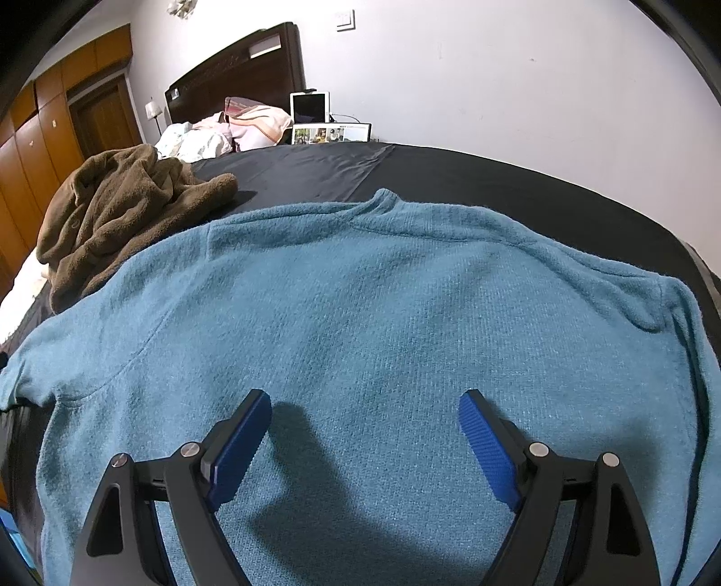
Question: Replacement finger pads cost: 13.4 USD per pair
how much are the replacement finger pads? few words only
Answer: 13.4 USD per pair

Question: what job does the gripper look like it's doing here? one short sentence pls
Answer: It looks like it's folding or handling a garment laid out on a bed.

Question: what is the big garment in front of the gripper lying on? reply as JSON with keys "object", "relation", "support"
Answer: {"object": "garment", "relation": "on", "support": "black sheet"}

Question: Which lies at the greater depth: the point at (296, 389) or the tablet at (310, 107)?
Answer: tablet at (310, 107)

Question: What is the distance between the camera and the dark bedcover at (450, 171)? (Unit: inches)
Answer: 11.5

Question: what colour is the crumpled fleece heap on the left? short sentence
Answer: The crumpled fleece heap is brown.

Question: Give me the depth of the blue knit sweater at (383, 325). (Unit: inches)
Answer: 5.5

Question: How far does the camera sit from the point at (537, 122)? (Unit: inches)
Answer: 20.8

